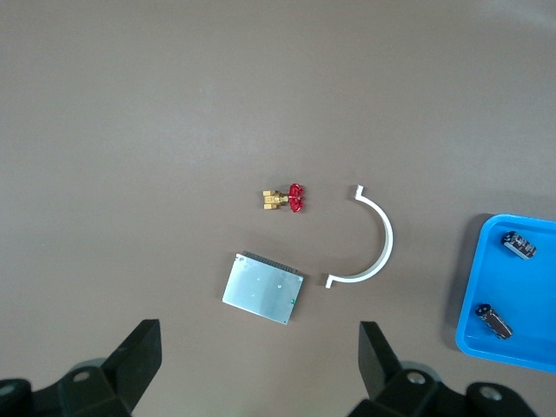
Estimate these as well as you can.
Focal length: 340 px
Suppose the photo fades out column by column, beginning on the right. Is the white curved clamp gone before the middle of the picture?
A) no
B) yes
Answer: B
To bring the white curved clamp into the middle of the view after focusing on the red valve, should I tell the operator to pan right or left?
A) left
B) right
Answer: B
